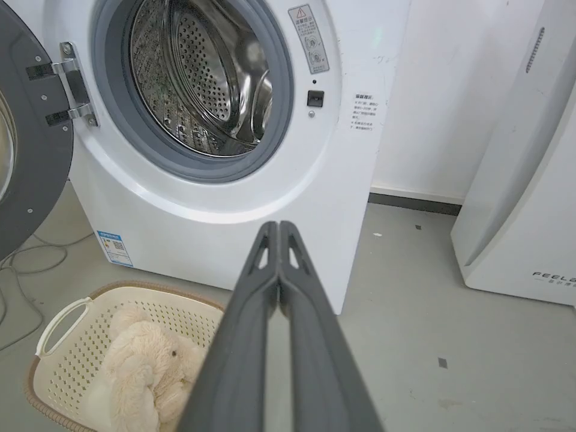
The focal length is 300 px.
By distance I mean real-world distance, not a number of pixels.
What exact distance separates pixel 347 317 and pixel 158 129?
58.3 centimetres

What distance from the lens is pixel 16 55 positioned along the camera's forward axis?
38.9 centimetres

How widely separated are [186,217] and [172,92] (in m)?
0.42

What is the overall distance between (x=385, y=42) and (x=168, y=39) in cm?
64.8

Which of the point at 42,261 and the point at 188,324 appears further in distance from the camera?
the point at 42,261

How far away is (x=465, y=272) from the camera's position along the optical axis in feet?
2.53

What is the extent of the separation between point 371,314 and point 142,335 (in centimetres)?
50.1

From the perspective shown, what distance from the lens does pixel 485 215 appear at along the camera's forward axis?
0.70 m

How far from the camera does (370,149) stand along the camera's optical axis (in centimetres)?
42.4

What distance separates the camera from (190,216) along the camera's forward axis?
1.943 ft

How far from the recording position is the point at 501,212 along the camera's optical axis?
2.144ft

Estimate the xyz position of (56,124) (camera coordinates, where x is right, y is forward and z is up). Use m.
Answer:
(-0.387, 0.465, 0.153)

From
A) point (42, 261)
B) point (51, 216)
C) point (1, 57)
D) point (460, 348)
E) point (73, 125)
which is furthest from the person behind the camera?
point (51, 216)

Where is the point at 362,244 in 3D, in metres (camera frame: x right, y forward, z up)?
(0.221, 0.902, -0.085)

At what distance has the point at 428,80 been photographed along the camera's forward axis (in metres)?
0.82

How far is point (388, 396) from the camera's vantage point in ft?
1.85

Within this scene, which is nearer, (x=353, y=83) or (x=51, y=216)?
(x=353, y=83)

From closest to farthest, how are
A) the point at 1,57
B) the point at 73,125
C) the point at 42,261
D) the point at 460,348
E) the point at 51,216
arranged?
1. the point at 1,57
2. the point at 73,125
3. the point at 460,348
4. the point at 42,261
5. the point at 51,216

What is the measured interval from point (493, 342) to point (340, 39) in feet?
2.26

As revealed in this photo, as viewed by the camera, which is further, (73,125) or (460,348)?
(460,348)

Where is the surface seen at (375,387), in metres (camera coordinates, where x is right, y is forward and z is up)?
(0.165, 0.569, -0.327)

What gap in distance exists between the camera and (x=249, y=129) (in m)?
0.87

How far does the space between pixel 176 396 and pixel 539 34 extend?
885mm
